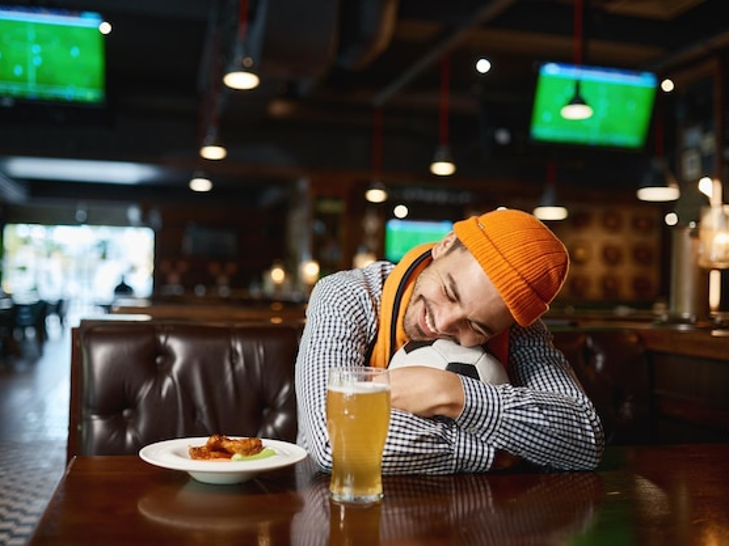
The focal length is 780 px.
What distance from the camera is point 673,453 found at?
159 cm

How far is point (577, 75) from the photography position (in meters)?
6.28

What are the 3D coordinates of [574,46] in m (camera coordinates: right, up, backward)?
(2.06, 2.22, -7.67)

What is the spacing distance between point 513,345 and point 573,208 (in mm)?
10503

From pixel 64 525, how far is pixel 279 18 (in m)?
4.88

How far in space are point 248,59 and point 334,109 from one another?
479 cm

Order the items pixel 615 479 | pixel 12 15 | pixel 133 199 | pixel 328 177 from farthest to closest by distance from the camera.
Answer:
pixel 133 199 → pixel 328 177 → pixel 12 15 → pixel 615 479

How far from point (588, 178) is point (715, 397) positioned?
31.9ft

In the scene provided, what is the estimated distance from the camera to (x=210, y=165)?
409 inches

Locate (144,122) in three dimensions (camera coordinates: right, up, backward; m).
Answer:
(-2.86, 1.96, -10.11)

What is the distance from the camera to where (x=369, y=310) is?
1.65 meters

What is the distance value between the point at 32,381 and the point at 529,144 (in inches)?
234

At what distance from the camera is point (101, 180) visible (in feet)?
52.3

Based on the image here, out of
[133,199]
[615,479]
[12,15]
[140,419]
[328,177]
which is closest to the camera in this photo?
[615,479]

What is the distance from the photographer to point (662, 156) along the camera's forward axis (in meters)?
8.06

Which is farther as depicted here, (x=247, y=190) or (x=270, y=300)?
(x=247, y=190)

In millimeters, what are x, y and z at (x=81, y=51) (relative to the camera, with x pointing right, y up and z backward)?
(-2253, 1767, -6193)

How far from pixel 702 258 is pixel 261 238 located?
15.4 metres

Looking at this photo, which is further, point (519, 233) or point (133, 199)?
point (133, 199)

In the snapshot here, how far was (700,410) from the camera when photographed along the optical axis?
2456 millimetres

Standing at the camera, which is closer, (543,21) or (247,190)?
(543,21)

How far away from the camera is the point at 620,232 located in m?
11.9

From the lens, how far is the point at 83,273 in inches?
811
